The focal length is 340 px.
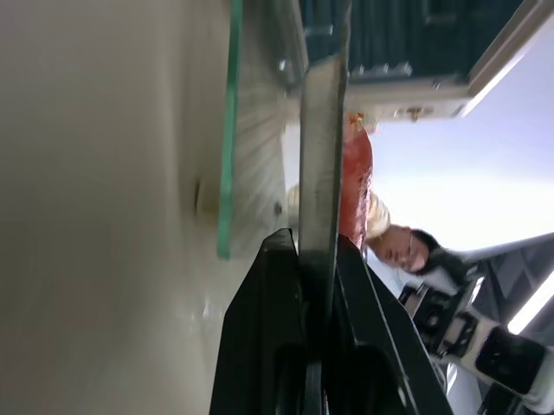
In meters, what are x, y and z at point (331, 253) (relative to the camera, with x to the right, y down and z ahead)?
(0.011, 0.008, 0.064)

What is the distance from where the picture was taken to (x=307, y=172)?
6.5 cm

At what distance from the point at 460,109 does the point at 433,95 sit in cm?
4.2

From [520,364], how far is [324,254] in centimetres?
28.1

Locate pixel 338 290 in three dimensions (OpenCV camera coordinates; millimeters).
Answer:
(12, 16, 65)

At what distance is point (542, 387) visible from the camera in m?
0.244

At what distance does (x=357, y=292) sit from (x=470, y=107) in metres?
0.375

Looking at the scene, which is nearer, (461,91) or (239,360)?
(239,360)

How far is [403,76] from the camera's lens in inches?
13.18

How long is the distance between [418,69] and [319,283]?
1.096 feet

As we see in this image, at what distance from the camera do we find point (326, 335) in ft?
0.213

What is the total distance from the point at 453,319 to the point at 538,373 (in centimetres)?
6.5

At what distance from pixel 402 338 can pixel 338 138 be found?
3.8 centimetres

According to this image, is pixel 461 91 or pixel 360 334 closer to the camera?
pixel 360 334

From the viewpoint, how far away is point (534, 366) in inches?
9.82

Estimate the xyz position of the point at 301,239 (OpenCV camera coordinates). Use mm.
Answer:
(5, 6, 68)

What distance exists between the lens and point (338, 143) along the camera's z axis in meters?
0.062

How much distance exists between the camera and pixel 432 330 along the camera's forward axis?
0.292m

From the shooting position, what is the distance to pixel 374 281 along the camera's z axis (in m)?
0.071

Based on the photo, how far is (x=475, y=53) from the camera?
318 mm
